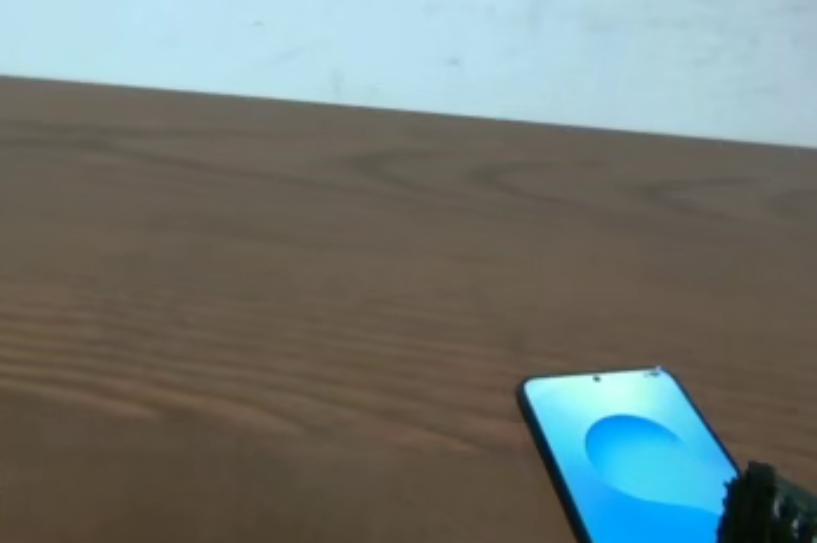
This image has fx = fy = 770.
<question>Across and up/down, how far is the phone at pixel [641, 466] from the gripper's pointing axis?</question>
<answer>11.6 cm to the right and 14.2 cm down</answer>
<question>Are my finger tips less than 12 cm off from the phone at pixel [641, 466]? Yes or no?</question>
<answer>no</answer>
